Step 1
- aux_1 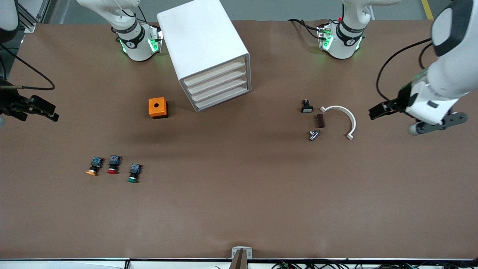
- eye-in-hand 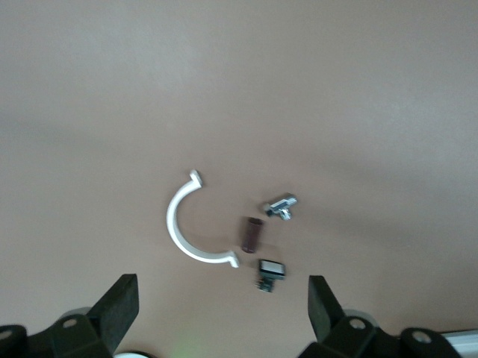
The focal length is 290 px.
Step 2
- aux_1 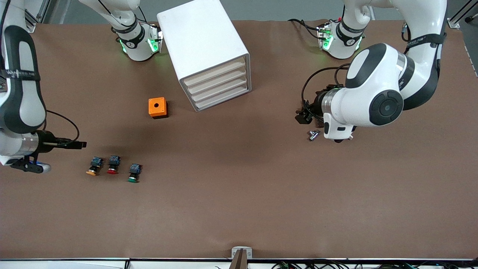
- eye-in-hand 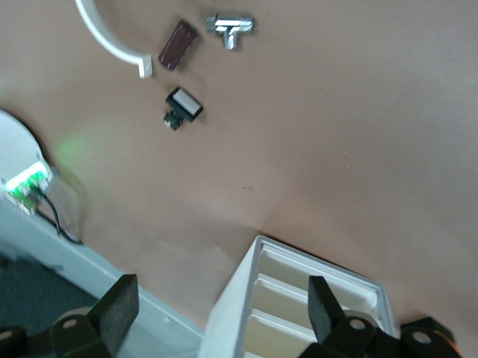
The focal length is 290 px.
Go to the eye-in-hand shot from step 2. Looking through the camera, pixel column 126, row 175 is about 57.4 cm away.
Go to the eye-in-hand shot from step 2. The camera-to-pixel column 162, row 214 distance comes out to 61.7 cm.
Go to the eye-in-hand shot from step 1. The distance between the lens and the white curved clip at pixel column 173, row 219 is 53.5 cm.
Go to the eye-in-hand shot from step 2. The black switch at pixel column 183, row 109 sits 41.9 cm from the camera.
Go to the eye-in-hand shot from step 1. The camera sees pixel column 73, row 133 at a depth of 51.5 cm.
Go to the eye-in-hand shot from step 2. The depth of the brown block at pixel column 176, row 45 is 37.7 cm.
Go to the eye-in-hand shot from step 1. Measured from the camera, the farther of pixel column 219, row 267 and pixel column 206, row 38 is pixel column 219, row 267.
